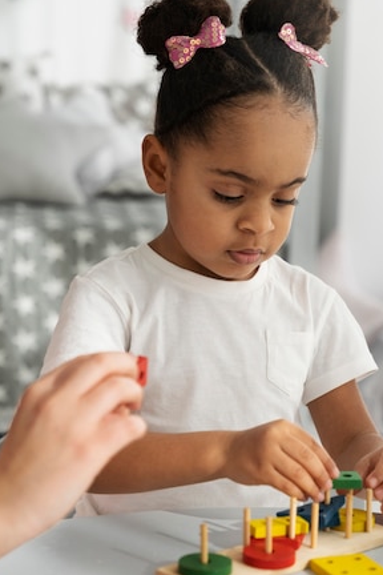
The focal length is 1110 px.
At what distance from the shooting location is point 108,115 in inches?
145

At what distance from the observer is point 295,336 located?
3.97 ft

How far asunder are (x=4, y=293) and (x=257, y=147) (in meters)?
1.69

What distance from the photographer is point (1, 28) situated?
4.02 metres

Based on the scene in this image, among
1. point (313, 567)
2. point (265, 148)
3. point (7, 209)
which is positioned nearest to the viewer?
point (313, 567)

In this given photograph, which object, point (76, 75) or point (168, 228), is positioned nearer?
point (168, 228)

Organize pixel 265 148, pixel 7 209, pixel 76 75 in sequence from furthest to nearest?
1. pixel 76 75
2. pixel 7 209
3. pixel 265 148

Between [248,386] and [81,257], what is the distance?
63.4 inches

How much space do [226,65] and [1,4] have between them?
3.08 meters

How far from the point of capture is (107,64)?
4127 mm

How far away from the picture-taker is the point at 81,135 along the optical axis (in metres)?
3.28

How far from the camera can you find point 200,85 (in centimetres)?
113

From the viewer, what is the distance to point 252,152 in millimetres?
1072

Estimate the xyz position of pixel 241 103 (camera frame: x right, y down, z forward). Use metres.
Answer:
(0.05, -0.18, 1.10)

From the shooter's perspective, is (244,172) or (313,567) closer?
(313,567)

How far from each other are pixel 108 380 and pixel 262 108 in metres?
0.51

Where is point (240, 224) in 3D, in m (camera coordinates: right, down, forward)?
(0.05, -0.06, 1.09)

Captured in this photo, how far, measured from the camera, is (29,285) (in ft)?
8.88

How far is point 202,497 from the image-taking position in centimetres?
116

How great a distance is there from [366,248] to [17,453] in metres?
2.67

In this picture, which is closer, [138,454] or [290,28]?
[138,454]

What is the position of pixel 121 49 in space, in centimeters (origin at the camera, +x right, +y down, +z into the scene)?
(-26, -88, 413)

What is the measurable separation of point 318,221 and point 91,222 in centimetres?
87
